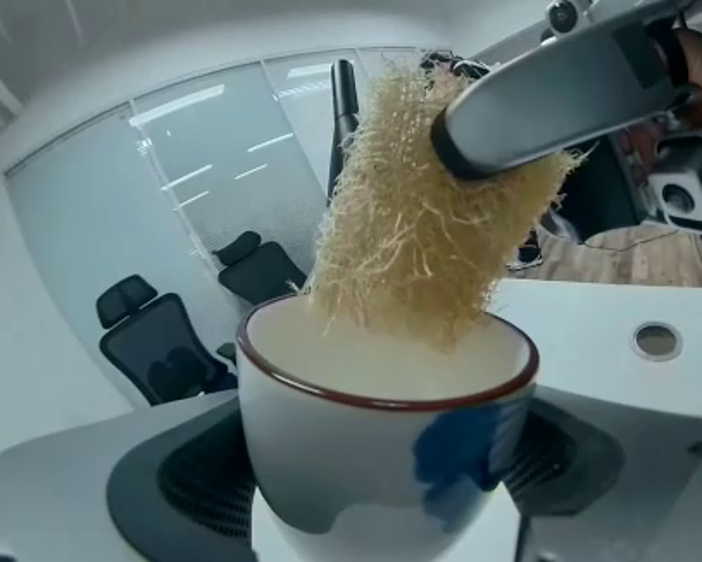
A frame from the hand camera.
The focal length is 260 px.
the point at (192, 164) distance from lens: 164.7cm.
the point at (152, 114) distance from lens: 144.3cm.
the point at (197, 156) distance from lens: 165.6cm.
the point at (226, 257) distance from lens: 153.9cm.
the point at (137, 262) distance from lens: 154.5cm.
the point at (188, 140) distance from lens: 160.8cm.
